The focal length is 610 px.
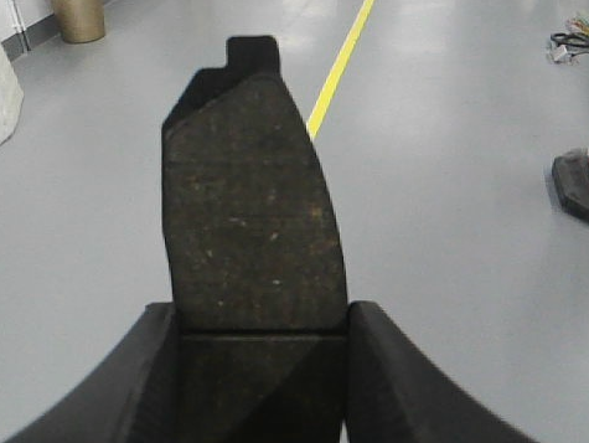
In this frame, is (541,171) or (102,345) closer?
(102,345)

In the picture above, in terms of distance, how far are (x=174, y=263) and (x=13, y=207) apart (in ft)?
6.81

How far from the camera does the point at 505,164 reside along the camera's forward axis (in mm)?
2084

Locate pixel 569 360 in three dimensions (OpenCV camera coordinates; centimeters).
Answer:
(60.4, 30.5, 141.3)

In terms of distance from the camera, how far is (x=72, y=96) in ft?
8.90

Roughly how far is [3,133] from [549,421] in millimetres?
2112

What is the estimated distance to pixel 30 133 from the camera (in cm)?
243.3

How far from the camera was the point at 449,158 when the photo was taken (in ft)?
6.97

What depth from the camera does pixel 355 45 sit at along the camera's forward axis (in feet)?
10.01

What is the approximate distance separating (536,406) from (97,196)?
55.90 inches

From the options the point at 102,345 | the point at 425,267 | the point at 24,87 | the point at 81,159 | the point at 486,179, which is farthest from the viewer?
the point at 24,87

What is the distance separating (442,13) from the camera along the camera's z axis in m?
3.37

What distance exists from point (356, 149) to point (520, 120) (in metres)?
0.64

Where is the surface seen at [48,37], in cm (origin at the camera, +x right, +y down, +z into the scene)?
(-137.3, -102.8, 334.0)

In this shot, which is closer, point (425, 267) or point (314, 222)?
point (314, 222)

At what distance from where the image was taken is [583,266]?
166.5cm

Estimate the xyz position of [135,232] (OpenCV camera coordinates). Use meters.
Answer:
(-0.480, 0.034, 1.831)

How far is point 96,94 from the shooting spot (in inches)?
106.58

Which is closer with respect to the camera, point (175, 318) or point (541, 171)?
point (175, 318)

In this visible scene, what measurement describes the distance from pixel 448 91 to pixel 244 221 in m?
2.58

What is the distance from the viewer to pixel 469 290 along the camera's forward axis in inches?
62.91

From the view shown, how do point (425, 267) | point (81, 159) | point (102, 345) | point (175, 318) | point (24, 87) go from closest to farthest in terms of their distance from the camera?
point (175, 318), point (102, 345), point (425, 267), point (81, 159), point (24, 87)

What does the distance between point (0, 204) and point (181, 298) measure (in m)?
2.12
